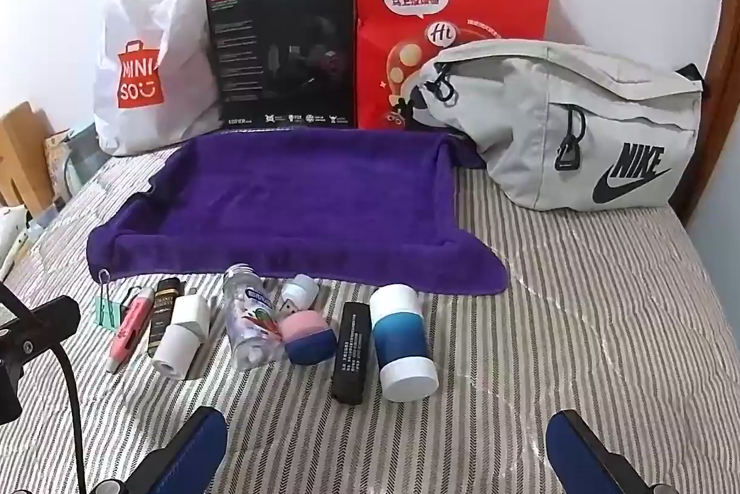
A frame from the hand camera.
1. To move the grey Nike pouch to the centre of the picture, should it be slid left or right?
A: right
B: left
B
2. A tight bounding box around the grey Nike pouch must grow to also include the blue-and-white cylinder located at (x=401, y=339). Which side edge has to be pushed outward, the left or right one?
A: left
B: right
A
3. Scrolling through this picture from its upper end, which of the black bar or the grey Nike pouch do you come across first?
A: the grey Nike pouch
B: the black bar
A
